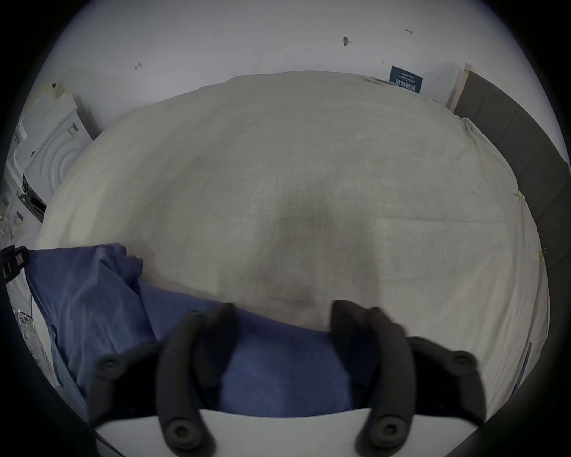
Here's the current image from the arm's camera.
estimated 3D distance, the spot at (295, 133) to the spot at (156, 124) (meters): 0.27
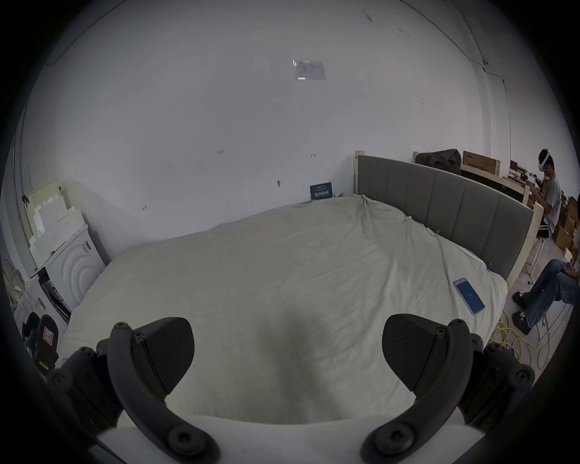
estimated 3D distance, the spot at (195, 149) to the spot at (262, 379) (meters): 1.16
